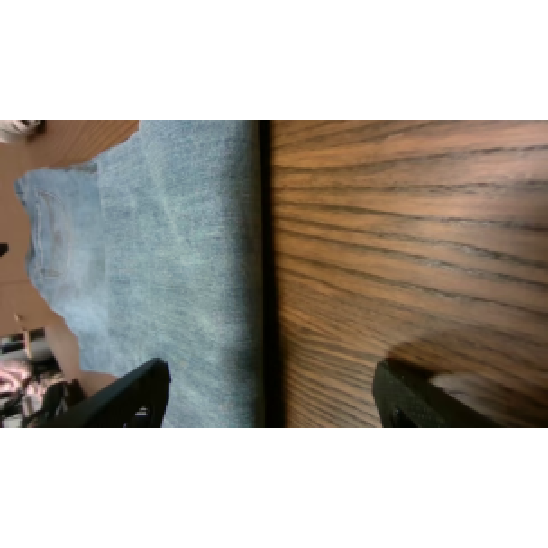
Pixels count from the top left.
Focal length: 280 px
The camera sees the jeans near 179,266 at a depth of 143 mm.
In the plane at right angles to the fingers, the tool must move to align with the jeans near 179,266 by 48 mm left and 15 mm up.
